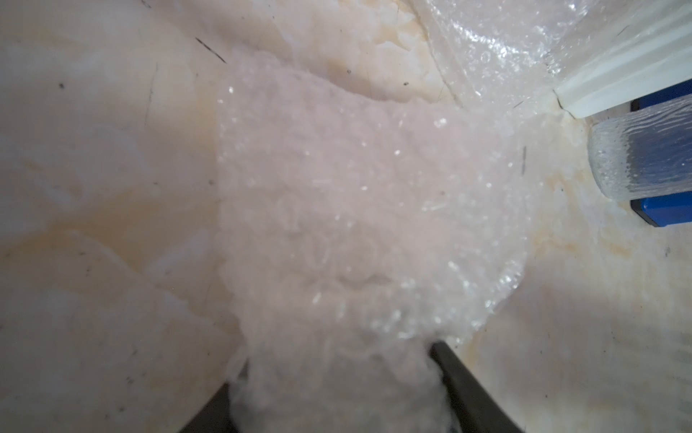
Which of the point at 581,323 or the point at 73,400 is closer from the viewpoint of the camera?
the point at 73,400

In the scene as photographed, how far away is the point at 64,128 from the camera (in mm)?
85

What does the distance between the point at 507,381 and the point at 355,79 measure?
0.21 meters

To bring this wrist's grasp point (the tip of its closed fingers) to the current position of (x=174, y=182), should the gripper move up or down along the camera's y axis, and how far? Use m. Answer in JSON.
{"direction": "up", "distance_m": 0.062}

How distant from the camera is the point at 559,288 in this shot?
0.670 ft

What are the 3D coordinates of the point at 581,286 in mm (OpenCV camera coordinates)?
(212, 62, 220)

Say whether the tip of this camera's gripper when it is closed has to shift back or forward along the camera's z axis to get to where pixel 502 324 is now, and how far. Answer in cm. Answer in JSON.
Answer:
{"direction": "forward", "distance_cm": 7.5}

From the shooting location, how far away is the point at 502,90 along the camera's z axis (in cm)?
18.1

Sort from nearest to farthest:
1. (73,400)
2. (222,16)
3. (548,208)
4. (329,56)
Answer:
(73,400) → (222,16) → (329,56) → (548,208)

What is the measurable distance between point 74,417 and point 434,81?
225 millimetres

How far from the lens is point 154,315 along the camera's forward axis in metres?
0.09

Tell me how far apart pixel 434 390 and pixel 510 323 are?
142mm

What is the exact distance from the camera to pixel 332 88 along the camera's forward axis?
130mm

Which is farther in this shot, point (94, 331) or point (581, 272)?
point (581, 272)

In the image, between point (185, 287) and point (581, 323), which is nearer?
point (185, 287)

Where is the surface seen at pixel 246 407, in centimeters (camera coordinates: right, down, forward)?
(-2.6, 4.6, 6.1)

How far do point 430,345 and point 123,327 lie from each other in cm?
10.7

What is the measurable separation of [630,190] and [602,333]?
140 mm

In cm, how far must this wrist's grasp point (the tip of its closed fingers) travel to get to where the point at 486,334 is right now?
11.6

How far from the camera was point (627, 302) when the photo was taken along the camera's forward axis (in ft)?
0.84

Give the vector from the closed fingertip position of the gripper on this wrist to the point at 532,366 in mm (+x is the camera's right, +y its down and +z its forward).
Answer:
(137, 55, 84)

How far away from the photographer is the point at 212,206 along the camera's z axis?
0.10m

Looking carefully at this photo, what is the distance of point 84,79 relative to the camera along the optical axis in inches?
3.49

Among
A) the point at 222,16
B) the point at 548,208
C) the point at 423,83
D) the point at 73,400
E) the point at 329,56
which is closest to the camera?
the point at 73,400

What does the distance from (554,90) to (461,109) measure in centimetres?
14.0

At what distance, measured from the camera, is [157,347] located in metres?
0.09

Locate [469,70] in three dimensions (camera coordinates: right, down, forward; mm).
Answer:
(85, -94, 170)
